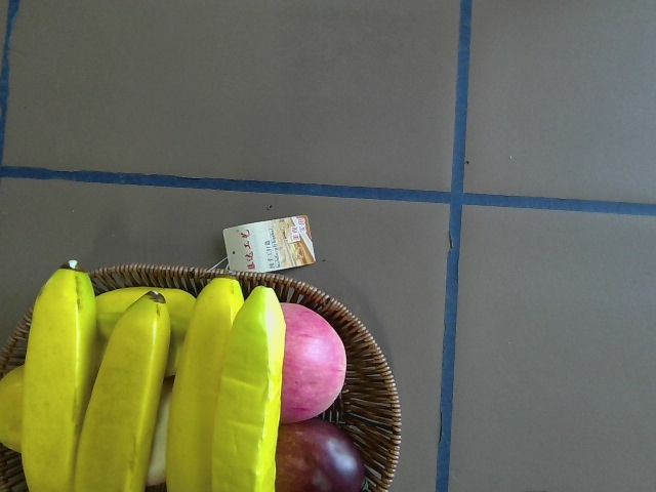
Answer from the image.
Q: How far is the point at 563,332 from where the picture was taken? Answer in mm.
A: approximately 397 mm
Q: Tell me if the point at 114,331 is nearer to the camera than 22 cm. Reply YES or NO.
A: NO
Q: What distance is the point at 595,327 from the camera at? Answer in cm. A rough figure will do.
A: approximately 40 cm
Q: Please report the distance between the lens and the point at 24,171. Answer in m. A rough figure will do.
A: approximately 0.41 m
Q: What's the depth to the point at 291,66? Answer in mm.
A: approximately 412 mm
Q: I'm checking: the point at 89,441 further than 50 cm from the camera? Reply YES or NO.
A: NO
